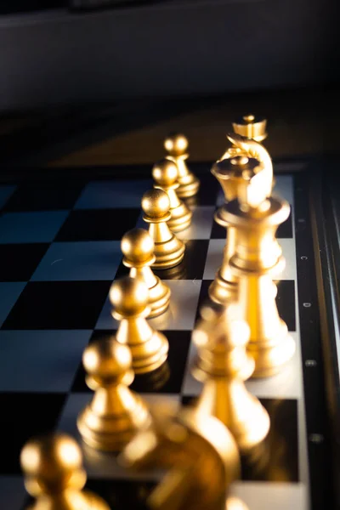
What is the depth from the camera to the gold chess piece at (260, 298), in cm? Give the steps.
Edges: (258, 207), (264, 378)
True size parallel to the image plane ≈ 5.8 cm
Apparent size = √((264 − 258)² + (378 − 207)²) = 171 px
Focal length ≈ 940 px
Distance from the camera = focal length × true size / apparent size = 940 × 5.8 / 171 = 31.9 cm
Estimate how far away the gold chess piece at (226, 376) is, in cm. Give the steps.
Edges: (210, 304), (243, 450)
True size parallel to the image plane ≈ 4.5 cm
Apparent size = √((243 − 210)² + (450 − 304)²) = 150 px
Distance from the camera = focal length × true size / apparent size = 940 × 4.5 / 150 = 28.2 cm
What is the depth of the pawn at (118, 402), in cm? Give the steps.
Edges: (90, 344), (122, 449)
True size parallel to the image plane ≈ 3.4 cm
Apparent size = √((122 − 90)² + (449 − 344)²) = 110 px
Distance from the camera = focal length × true size / apparent size = 940 × 3.4 / 110 = 29.1 cm
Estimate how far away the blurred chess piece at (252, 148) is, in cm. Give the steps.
Edges: (253, 115), (264, 194)
True size parallel to the image plane ≈ 3.2 cm
Apparent size = √((264 − 253)² + (194 − 115)²) = 80 px
Distance from the camera = focal length × true size / apparent size = 940 × 3.2 / 80 = 37.6 cm
